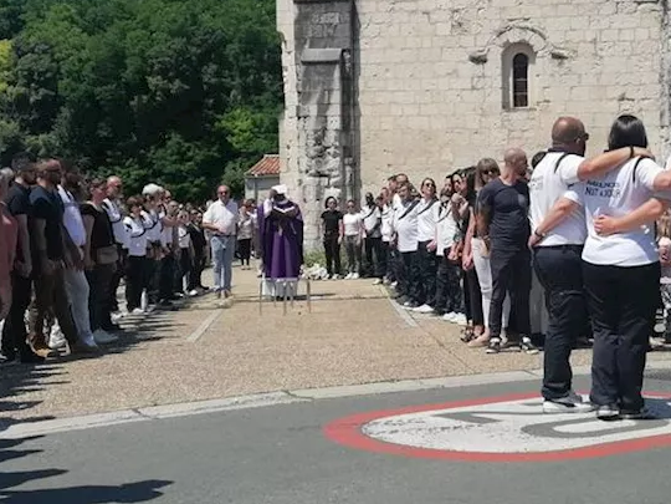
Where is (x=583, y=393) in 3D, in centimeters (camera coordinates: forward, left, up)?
(913, -186, -106)

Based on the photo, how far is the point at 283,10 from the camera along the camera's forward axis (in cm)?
2982

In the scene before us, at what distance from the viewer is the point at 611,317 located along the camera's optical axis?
7.54 m

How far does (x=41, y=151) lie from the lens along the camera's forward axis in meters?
61.9

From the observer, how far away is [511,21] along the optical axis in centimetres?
2741

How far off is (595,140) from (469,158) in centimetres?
296

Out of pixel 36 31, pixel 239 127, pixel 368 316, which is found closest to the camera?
pixel 368 316

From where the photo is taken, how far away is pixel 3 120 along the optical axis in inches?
2560

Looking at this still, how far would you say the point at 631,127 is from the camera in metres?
7.46

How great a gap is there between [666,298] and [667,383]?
4.48 meters

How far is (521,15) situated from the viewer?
2732cm

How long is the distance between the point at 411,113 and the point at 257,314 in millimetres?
11952

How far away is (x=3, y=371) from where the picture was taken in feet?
37.5

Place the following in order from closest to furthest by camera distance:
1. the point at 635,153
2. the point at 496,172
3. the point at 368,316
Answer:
the point at 635,153 → the point at 496,172 → the point at 368,316

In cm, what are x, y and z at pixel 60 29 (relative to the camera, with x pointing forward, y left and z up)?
(7074, 1577, 1282)

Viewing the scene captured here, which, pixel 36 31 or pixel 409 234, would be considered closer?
pixel 409 234

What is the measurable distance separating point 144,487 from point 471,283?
7883mm

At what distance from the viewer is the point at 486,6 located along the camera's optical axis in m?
27.6

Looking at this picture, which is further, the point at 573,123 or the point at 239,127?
the point at 239,127

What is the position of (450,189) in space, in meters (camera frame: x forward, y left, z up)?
(16.98, -1.61, 0.87)

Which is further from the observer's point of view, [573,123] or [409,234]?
[409,234]

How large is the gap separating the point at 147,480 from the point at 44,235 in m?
6.00

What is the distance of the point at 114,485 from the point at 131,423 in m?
1.93
